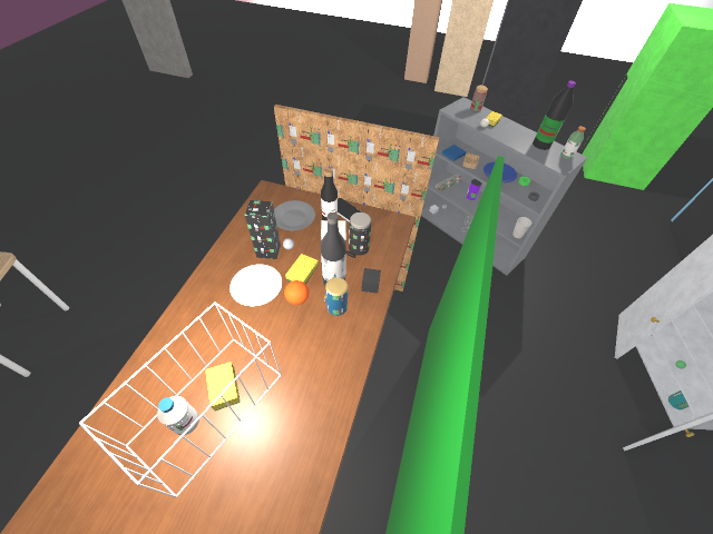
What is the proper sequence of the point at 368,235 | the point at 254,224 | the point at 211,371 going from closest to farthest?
the point at 211,371, the point at 254,224, the point at 368,235

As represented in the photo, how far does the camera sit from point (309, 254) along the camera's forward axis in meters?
1.310

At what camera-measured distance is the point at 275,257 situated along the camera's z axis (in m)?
1.282

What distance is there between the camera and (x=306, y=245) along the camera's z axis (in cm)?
133.5

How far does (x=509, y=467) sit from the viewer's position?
1.655 metres

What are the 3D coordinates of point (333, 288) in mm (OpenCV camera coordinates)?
(-66, 63, 1076)

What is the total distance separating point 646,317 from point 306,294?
1.765 metres

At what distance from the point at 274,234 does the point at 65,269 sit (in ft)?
5.906

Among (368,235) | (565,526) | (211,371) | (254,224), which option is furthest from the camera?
(565,526)

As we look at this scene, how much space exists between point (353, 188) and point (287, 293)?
2.485 ft

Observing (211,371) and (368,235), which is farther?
(368,235)

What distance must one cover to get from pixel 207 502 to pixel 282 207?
0.967m

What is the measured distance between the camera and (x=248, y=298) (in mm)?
1180

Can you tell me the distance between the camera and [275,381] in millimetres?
1022

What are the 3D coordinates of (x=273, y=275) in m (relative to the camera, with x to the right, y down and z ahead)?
(-0.277, 0.028, 1.234)

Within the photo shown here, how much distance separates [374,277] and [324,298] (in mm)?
175

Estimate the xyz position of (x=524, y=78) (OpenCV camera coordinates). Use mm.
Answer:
(1110, -1251, 2452)

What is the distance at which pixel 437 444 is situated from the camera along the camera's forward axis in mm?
875

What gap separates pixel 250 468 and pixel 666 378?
2.142 meters

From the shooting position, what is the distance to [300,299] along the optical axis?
3.727 ft

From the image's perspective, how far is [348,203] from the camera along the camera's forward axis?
1.466 meters

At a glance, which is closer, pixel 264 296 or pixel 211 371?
pixel 211 371

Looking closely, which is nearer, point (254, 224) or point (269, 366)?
point (269, 366)
